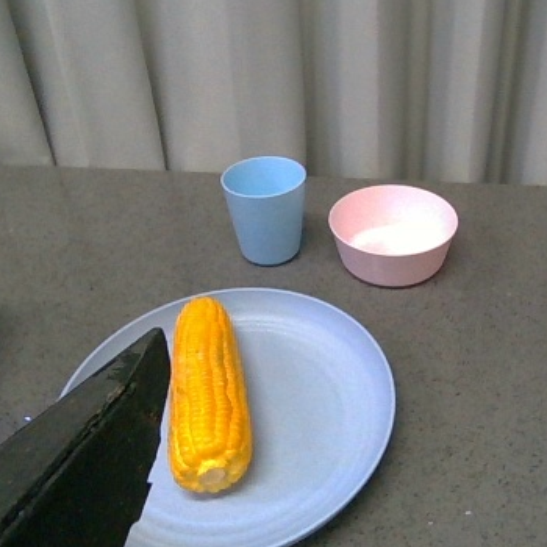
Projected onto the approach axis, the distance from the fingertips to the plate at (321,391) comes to 9.6 in.
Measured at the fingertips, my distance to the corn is 11.8 in.
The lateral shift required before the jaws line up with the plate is 1.5 in to the left.
